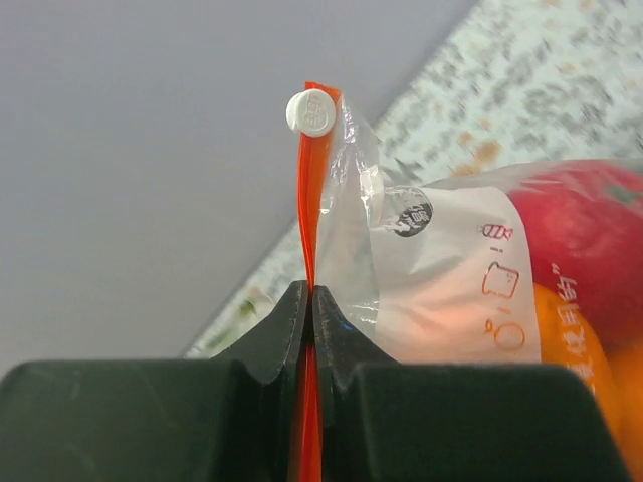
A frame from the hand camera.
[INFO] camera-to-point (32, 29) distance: 368 millimeters.
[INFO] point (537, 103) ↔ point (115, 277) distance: 591 millimeters.
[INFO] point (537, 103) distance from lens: 440 millimeters.
